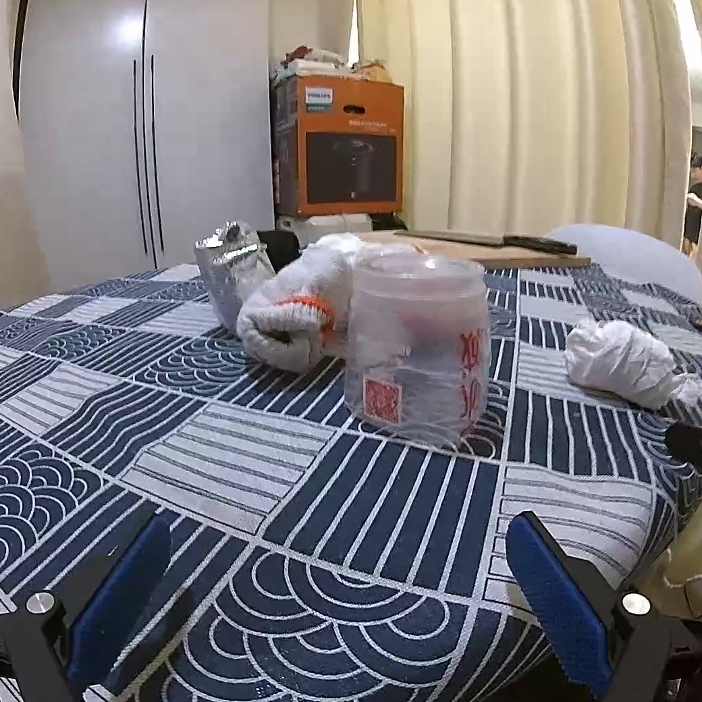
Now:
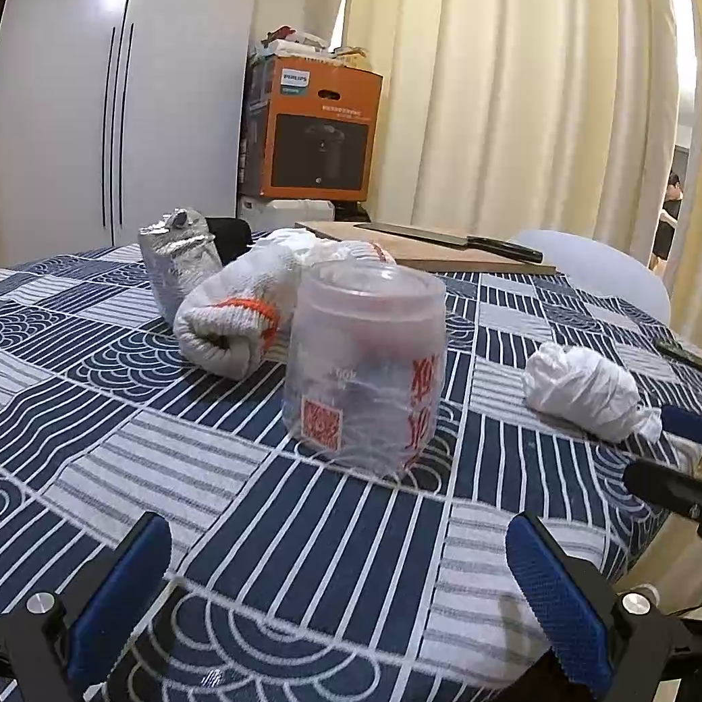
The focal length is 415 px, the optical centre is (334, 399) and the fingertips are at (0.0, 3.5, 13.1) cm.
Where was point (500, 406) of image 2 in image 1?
[545, 383]
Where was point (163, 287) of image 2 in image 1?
[221, 295]
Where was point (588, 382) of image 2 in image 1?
[624, 352]
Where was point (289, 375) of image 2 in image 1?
[348, 364]
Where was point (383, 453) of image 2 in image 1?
[440, 426]
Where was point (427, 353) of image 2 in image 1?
[473, 327]
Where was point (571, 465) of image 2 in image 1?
[615, 430]
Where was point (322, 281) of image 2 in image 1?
[373, 270]
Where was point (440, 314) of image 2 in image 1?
[480, 294]
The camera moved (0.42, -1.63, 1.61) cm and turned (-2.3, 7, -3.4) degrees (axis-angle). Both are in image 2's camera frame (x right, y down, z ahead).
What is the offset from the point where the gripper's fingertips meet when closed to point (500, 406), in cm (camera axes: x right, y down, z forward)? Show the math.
In image 1: (545, 383)
Lens distortion: noticeable, but triangulation still works here
Without the rotation = (545, 383) rotated by (2.3, -7, 3.4) degrees = (486, 378)
Parallax in y = 378 − 406 = -28 px
Pixels from centre = 378 − 399 = -21 px
Depth = (focal length × move down − pixels from centre × move ahead) / parallax = (415 × (-1.63) − (-21) × 1.61) / (-28) = (-676.45 − (-33.81)) / (-28) = -642.64 / (-28) = 23.0 cm
Right of the camera ≈ 9.7 cm
Down from the camera ≈ 0.4 cm
Offset = (right, down, depth) − fingertips = (9.7, 0.4, 23.0) − (0.0, 3.5, 13.1) = (9.7, -3.1, 9.9) cm
If I closed now, would that point be between the fingertips? no
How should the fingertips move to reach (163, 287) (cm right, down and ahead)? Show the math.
In image 1: (221, 295)
Lens distortion: too large to triangulate
Depth by eye ≈ 24.8 cm
Right of the camera ≈ -11.2 cm
Down from the camera ≈ -7.3 cm
Offset = (right, down, depth) − fingertips = (-11.2, -7.3, 24.8) − (0.0, 3.5, 13.1) = (-11.2, -10.8, 11.7) cm
If I closed now, would that point be between the fingertips? no
